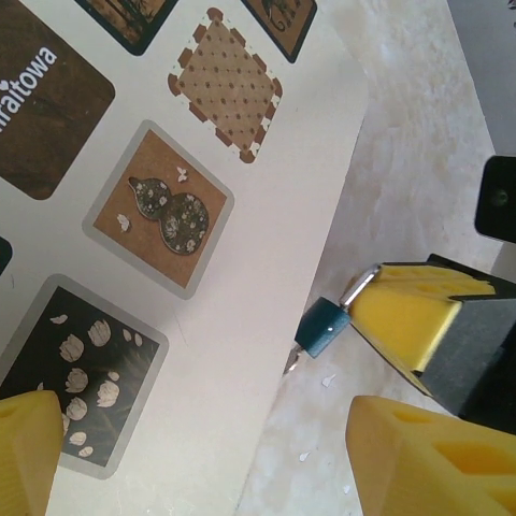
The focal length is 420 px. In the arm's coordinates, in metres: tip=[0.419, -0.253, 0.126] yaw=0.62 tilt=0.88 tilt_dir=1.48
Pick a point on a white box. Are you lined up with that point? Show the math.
White box: at (294, 205)
Spot straight below the gripper: (148, 401)
Offset right in the picture: about 0.057 m
Offset up in the picture: about 0.064 m
Picture right, in the arm's axes = (cos(yaw), sin(yaw)) = (cos(0.62), sin(0.62)) = (0.814, 0.581)
Picture up, in the arm's axes = (-sin(yaw), cos(yaw)) = (-0.581, 0.814)
Move = offset right * picture right + offset up * picture up = 0.057 * (0.814, 0.581) + 0.064 * (-0.581, 0.814) = (0.009, 0.085) m
Target = tip + move = (0.419, -0.253) + (0.009, 0.085) = (0.428, -0.168) m
Distance to move = sqrt(0.009^2 + 0.085^2) = 0.085 m
Lined up (within 0.02 m)? 0.085 >= 0.02, so no
